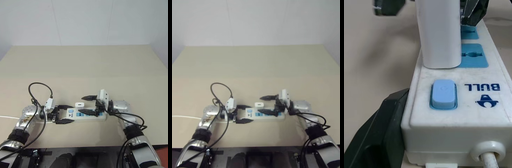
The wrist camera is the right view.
1. Camera-to-spot at pixel (444, 34) range (cm)?
9.0
2. Camera distance of the spot at pixel (508, 148) (cm)?
8.0
3. Which object, the spot at pixel (456, 59) or the spot at pixel (449, 123), has more distance to the camera?
spot at pixel (456, 59)
4. Along the viewing direction, how far away is the small white rounded plastic charger near (437, 21) (cm)?
8.5
5. Estimate how far from the lens the spot at pixel (442, 84) is. Give it in cm.
8.9
6. how far is the spot at pixel (357, 82) from the small white rounded plastic charger near (437, 21) in real life
Give it in cm.
9.4
7. camera to the spot at pixel (357, 82) distance pls
Give it in cm.
15.0
8. i need the depth for the spot at pixel (394, 87)
Give it in cm.
14.7
